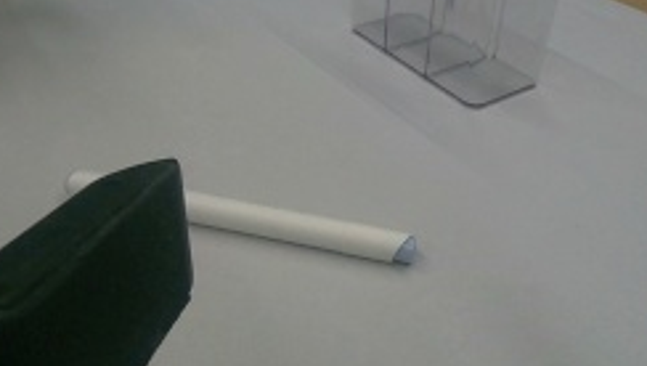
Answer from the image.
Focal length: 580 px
Quick one: depth of the surface at 401,57?
A) 0.211 meters B) 0.359 meters
-> B
How far from the camera would you say the surface at 242,139 is?
A) 0.295 meters B) 0.473 meters C) 0.759 meters
-> A
depth of the surface at 171,194
A) 0.011 meters B) 0.043 meters C) 0.022 meters D) 0.084 meters
-> D
Say the depth of the surface at 375,184.
A) 0.078 meters B) 0.144 meters C) 0.268 meters D) 0.042 meters
-> C
How far off is the surface at 250,263 from whoever took this picture?
A) 0.898 meters B) 0.453 meters C) 0.229 meters D) 1.781 meters
-> C
In terms of distance to the camera, which is greater: the surface at 582,271 or the surface at 452,147?
A) the surface at 582,271 B) the surface at 452,147
-> B
What is the direct line distance between the surface at 582,271 and the surface at 452,147?
A) 0.321 meters B) 0.174 meters C) 0.094 meters D) 0.593 meters
-> C
